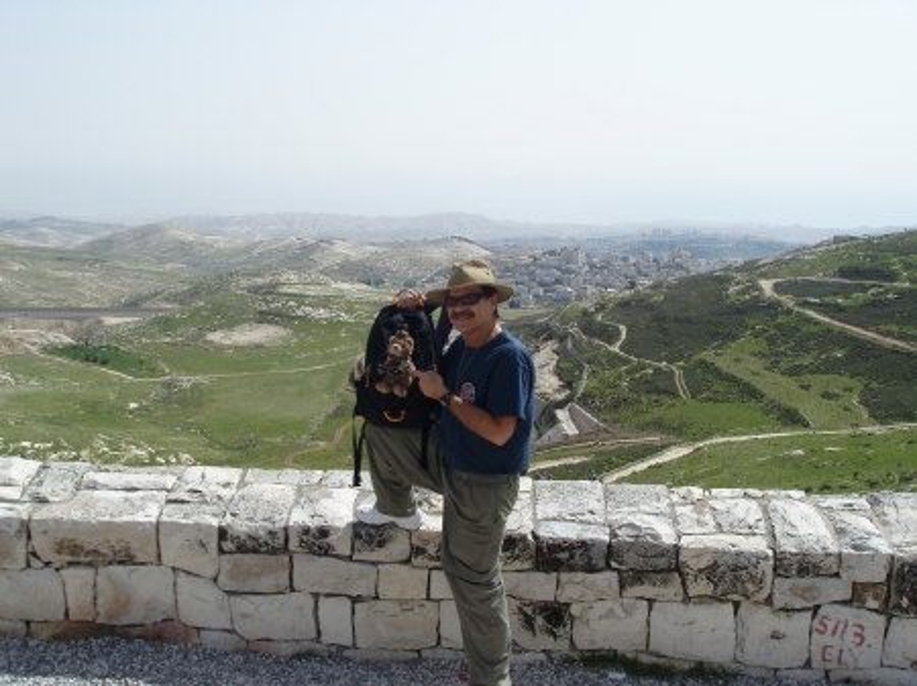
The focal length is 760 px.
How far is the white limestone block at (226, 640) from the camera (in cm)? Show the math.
Edge pixels: (198, 637), (247, 644)
Actual size ~ 35.7 cm
Apparent size = sqrt((247 - 198)**2 + (644 - 637)**2) = 49 px
Distance from the camera = focal length * actual size / apparent size = 760 * 35.7 / 49 = 553.7 cm
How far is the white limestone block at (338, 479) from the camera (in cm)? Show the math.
Edge pixels: (320, 478), (352, 479)
Actual size ~ 26.1 cm
Apparent size = sqrt((352 - 320)**2 + (479 - 478)**2) = 32 px
Distance from the camera = focal length * actual size / apparent size = 760 * 26.1 / 32 = 619.9 cm
